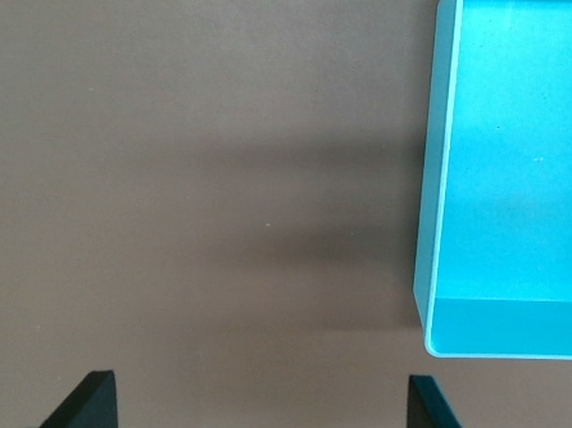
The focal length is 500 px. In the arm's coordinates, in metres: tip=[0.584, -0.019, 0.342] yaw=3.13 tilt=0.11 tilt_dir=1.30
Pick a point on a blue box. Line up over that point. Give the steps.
Blue box: pixel (562, 249)
Going straight down, the gripper lands at: (294, 190)
Offset right in the image ~ 0.275 m
Offset up in the image ~ -0.064 m
Image right, in the arm's axes = (cos(yaw), sin(yaw)) = (cos(3.13), sin(3.13)) = (-1.000, 0.012)
Image up, in the arm's axes = (-sin(yaw), cos(yaw)) = (-0.012, -1.000)
Move = offset right * image right + offset up * image up = 0.275 * (-1.000, 0.012) + (-0.064) * (-0.012, -1.000) = (-0.274, 0.067) m
Goal = tip + move = (0.584, -0.019) + (-0.274, 0.067) = (0.310, 0.048) m
Distance to move = sqrt((-0.274)**2 + 0.067**2) = 0.282 m
Lined up before moving (within 0.02 m)? 0.282 >= 0.02, so no
